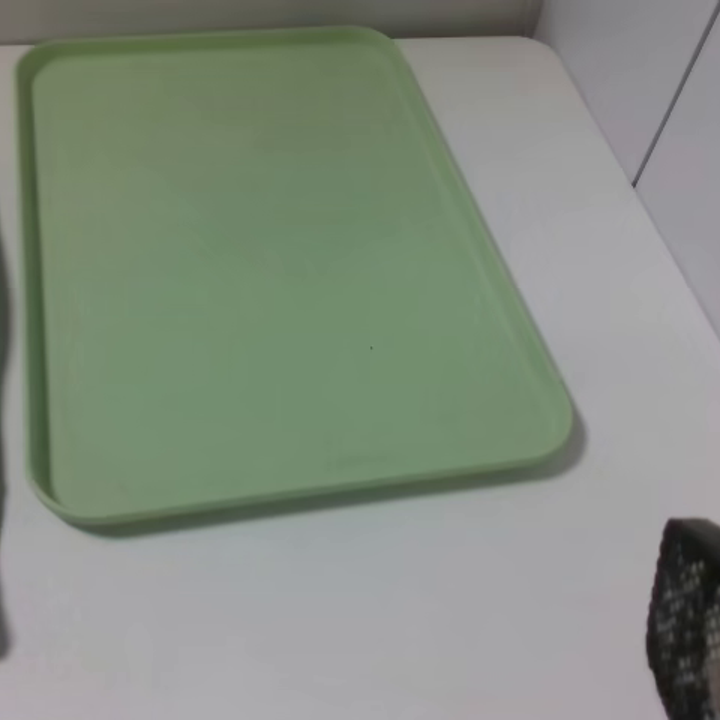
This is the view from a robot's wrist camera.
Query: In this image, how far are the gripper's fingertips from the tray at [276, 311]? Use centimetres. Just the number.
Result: 38
